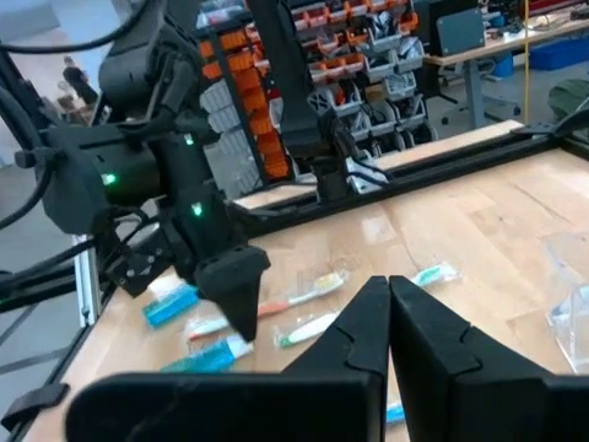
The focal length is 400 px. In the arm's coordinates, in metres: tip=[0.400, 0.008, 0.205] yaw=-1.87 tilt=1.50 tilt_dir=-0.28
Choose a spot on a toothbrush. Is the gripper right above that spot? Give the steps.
Toothbrush: at (301, 335)
Going straight down, the gripper lands: below the picture
Offset right in the picture ≈ -0.114 m
Offset up in the picture ≈ 0.225 m
Picture right, in the arm's axes = (cos(yaw), sin(yaw)) = (cos(-1.87), sin(-1.87)) = (-0.295, -0.956)
Picture up, in the arm's axes = (-sin(yaw), cos(yaw)) = (0.956, -0.295)
Move = offset right × picture right + offset up × picture up = -0.114 × (-0.295, -0.956) + 0.225 × (0.956, -0.295) = (0.249, 0.043) m
Target = tip + move = (0.400, 0.008) + (0.249, 0.043) = (0.649, 0.051) m
Length of the move = √(0.249² + 0.043²) = 0.253 m
Lined up (within 0.02 m)? 0.253 ≥ 0.02, so no
